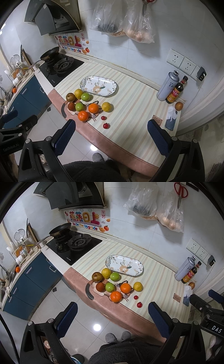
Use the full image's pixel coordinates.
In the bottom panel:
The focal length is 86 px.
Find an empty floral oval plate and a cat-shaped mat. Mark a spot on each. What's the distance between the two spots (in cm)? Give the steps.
Empty floral oval plate: pixel (134, 263), depth ≈ 62.8 cm
Cat-shaped mat: pixel (101, 294), depth ≈ 50.9 cm
Gap in the image plane ≈ 31.2 cm
Depth gap = 62.8 − 50.9 = 11.9 cm
Straight-line distance = √(gap in the image plane² + depth gap²) = √(31.2² + 11.9²) = 33.4 cm
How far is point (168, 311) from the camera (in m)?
0.436
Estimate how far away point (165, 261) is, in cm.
61.1
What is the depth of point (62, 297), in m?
1.267
